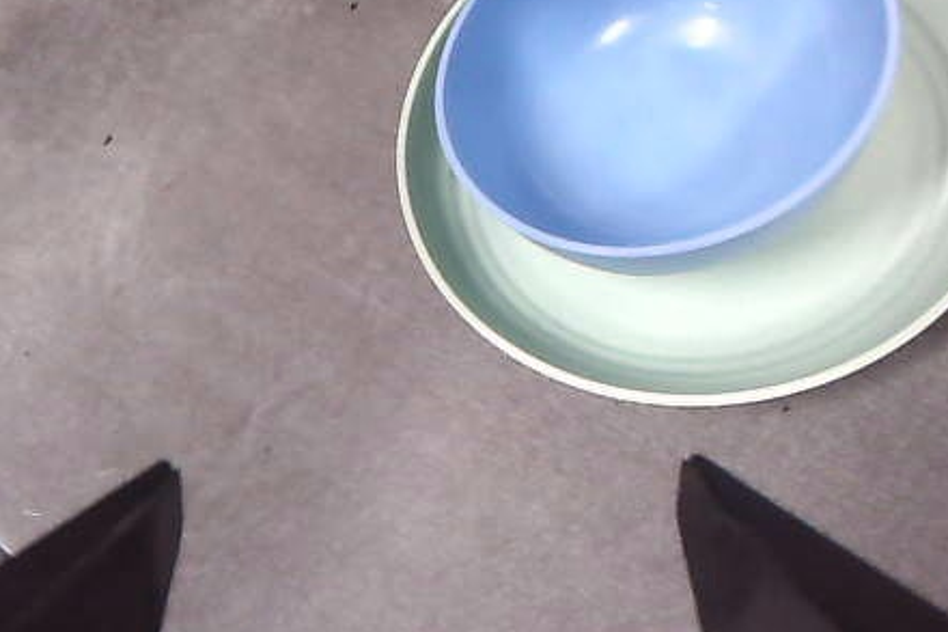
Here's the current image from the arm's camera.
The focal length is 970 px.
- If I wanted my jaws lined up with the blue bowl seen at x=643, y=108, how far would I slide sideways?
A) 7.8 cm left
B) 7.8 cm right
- B) 7.8 cm right
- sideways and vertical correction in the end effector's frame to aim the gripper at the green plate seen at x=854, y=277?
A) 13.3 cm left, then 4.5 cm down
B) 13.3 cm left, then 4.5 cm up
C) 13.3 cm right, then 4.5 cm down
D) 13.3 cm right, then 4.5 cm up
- C) 13.3 cm right, then 4.5 cm down
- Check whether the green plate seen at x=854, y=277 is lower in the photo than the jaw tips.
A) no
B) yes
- A) no
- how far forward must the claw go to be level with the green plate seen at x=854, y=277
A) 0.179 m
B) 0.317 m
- A) 0.179 m
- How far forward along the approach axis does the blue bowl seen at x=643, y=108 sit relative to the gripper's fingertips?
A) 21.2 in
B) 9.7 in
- B) 9.7 in
